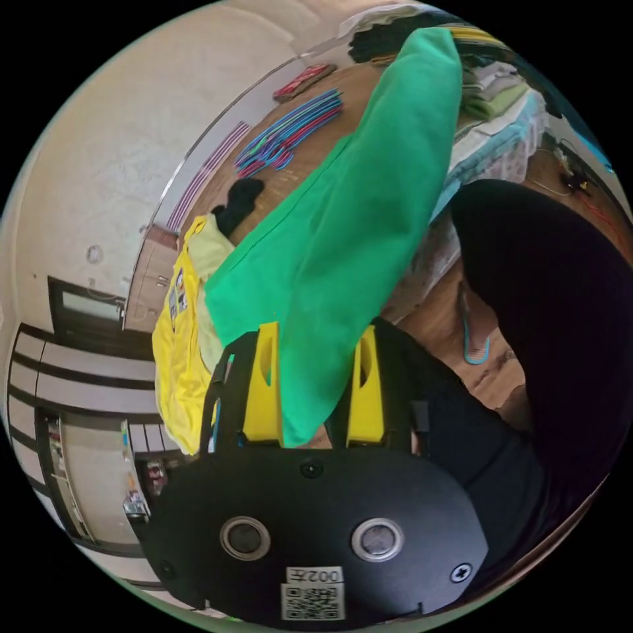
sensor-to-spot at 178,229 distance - 150.4 centimetres.
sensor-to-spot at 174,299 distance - 57.1 centimetres.
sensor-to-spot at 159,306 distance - 162.7 centimetres.
